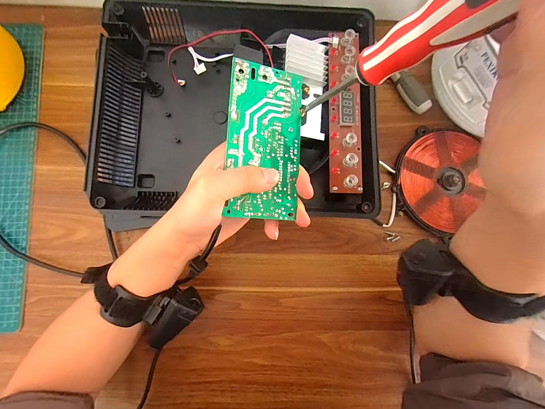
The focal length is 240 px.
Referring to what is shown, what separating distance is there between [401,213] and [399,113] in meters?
0.16

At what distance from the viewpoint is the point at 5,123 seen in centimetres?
34.9

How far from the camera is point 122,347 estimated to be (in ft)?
0.84

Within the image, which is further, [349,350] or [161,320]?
[349,350]

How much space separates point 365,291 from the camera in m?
0.34

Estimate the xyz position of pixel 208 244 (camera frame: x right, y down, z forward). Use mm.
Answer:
(-64, 41, 239)

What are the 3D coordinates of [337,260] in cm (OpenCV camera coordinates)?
(9.3, 8.0, 33.9)

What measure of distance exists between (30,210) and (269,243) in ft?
1.14

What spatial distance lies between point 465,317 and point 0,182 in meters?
0.59

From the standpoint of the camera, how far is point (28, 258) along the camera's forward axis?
0.33 metres

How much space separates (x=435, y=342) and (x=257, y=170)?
0.26m

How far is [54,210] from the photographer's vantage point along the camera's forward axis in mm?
341

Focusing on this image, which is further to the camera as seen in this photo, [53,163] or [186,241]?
[53,163]

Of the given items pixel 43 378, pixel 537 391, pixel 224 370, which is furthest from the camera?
pixel 224 370

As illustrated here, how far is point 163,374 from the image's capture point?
1.025ft

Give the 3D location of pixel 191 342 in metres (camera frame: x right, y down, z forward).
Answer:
(-0.109, 0.186, 0.320)

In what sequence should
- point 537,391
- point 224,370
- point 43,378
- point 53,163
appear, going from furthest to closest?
point 53,163
point 224,370
point 43,378
point 537,391

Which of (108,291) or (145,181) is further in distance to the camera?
(145,181)

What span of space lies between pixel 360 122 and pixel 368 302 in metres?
0.24

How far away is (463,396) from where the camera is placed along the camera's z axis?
20.6cm

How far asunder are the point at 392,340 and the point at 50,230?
500 mm

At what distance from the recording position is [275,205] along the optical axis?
21.9 cm

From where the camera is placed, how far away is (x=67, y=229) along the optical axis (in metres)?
0.34
